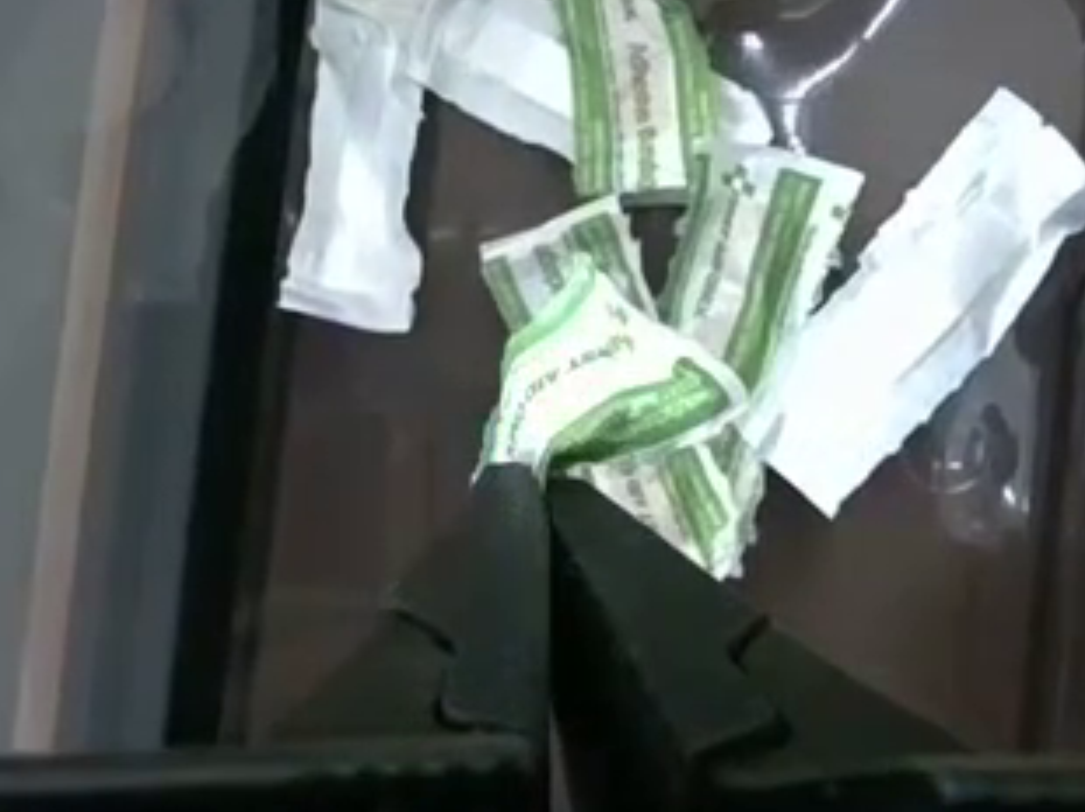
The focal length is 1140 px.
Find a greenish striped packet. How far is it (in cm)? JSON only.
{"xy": [771, 208], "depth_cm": 16.1}
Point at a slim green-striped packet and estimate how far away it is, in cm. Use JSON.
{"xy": [631, 33], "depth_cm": 17.2}
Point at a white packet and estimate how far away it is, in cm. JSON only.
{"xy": [904, 330], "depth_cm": 15.8}
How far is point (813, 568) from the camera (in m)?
0.17
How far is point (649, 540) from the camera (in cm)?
9.1
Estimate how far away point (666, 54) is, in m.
0.17
